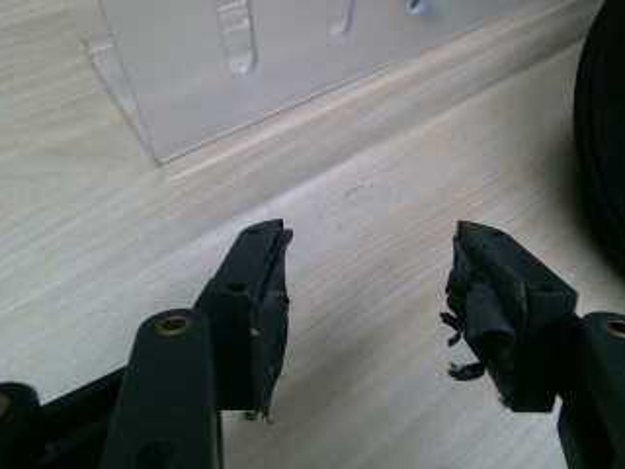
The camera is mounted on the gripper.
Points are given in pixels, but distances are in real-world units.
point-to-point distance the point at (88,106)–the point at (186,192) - 5.5 cm
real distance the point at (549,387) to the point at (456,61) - 17.0 cm
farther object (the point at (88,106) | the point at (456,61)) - the point at (456,61)
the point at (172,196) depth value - 15.2 cm
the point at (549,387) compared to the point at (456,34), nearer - the point at (549,387)
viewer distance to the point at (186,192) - 15.4 cm
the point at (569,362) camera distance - 7.0 cm
